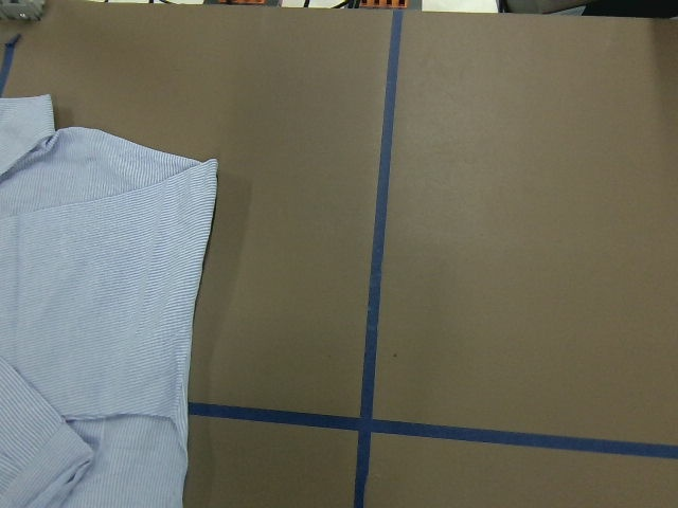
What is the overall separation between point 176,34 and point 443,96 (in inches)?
10.85

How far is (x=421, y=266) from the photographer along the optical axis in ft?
1.33

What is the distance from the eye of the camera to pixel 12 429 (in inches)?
14.83

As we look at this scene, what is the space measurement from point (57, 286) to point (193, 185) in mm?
145

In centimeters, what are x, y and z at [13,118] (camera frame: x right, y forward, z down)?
(-32.0, 47.8, -13.2)

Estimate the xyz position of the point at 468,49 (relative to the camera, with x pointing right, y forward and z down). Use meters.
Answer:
(0.121, 0.463, -0.193)

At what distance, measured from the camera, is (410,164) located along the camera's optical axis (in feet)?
1.42

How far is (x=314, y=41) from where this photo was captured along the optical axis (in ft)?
1.57

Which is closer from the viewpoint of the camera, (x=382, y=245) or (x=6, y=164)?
(x=382, y=245)

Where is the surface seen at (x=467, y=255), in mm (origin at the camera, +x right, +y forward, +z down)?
(105, 405, 3)

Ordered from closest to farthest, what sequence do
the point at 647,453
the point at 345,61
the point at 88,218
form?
the point at 647,453 < the point at 88,218 < the point at 345,61

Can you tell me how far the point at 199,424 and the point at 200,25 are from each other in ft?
1.26

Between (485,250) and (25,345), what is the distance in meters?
0.39

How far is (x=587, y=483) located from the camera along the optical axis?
0.35m

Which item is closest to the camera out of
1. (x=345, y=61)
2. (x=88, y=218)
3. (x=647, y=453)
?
(x=647, y=453)

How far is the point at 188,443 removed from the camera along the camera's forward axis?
37.7 centimetres

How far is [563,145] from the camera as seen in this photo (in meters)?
0.43

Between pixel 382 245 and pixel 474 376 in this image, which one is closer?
pixel 474 376

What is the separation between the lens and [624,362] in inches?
14.61

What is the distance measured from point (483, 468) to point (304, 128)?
0.32 metres

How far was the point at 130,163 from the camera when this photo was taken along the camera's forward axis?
45.5cm

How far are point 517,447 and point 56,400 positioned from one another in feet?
1.16

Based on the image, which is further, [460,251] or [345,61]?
[345,61]
